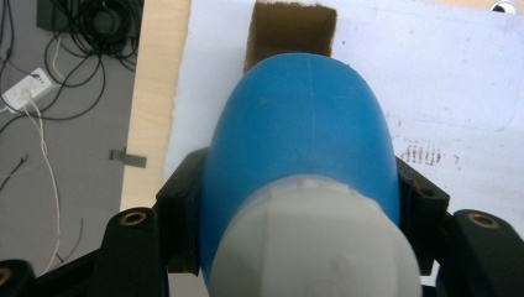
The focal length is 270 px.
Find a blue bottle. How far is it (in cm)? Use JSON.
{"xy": [299, 142], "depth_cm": 6.8}
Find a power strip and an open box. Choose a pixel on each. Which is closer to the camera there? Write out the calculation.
Power strip: at (29, 89), depth: about 113.9 cm
Open box: at (291, 31), depth: about 38.1 cm
Depths: 38.1 < 113.9
Closer to the camera: open box
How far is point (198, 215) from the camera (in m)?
0.075
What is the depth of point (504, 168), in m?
0.483
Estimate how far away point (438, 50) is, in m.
0.472
